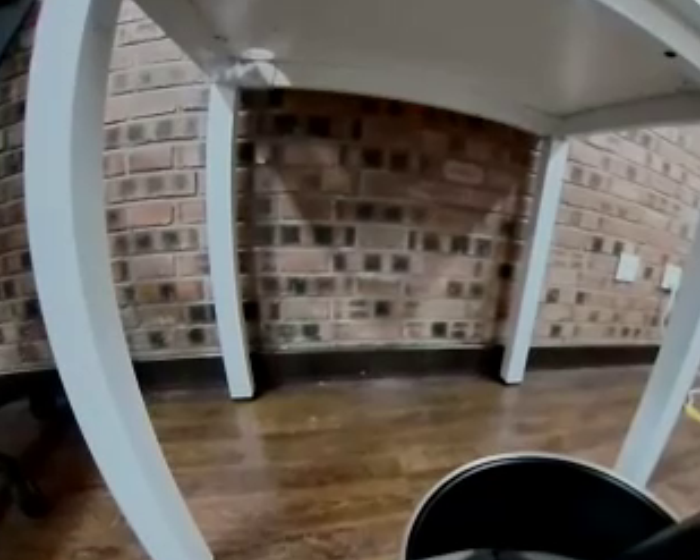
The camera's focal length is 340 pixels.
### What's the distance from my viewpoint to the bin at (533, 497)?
21.1 centimetres

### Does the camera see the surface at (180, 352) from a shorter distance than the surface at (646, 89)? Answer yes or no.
no

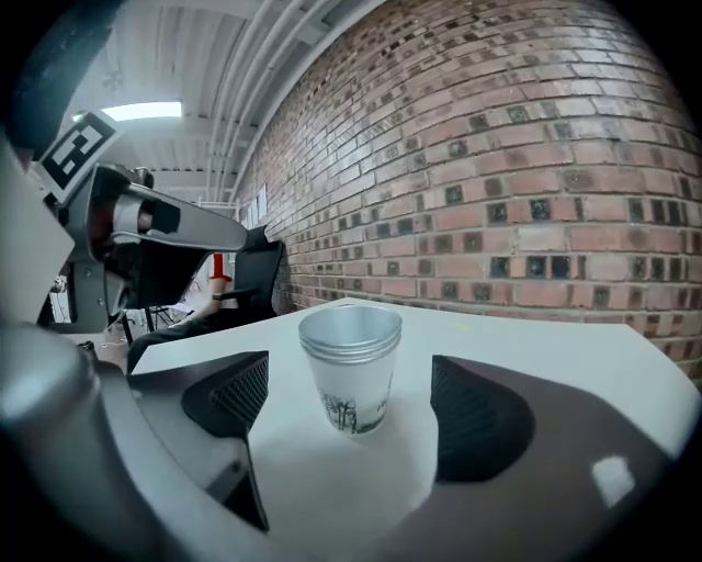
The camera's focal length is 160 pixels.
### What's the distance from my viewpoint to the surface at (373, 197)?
48.7 centimetres

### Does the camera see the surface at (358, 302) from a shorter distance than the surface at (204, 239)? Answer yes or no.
no

